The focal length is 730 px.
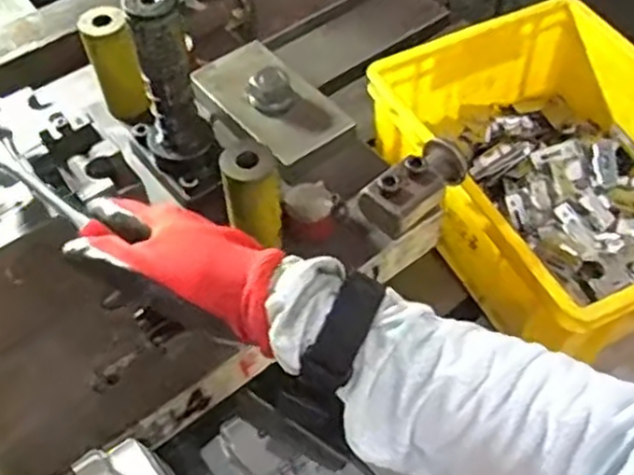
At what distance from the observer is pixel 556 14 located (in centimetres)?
81.7

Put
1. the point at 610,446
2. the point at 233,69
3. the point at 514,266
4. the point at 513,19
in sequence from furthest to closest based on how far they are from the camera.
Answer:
the point at 513,19 > the point at 233,69 > the point at 514,266 > the point at 610,446

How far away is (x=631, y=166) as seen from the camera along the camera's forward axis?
30.91 inches

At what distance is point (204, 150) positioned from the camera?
2.025ft

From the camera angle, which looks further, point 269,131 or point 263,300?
point 269,131

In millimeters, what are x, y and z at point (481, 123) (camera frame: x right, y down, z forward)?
(182, -126, 811)

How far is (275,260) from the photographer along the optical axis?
40.0 cm

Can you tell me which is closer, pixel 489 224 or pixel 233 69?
pixel 489 224

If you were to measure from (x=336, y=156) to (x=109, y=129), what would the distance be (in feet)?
0.70

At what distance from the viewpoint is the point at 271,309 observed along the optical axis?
374 mm

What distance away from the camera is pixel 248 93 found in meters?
0.66

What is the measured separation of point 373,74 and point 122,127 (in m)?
0.25

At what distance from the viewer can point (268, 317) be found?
377 mm

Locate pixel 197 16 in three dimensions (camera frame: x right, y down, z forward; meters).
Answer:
(-0.116, -0.216, 0.723)

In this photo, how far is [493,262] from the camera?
65.4 centimetres

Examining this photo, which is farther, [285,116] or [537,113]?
[537,113]

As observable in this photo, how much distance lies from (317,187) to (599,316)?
0.24 metres

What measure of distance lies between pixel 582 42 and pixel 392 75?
24.2cm

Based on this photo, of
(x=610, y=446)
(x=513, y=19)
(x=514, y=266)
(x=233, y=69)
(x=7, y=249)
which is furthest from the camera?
(x=513, y=19)

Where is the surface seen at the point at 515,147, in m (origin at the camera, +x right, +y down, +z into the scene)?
(0.208, -0.093, 0.762)

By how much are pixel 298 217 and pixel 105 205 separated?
170mm

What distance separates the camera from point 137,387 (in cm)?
52.6

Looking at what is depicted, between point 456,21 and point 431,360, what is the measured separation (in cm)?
71.5
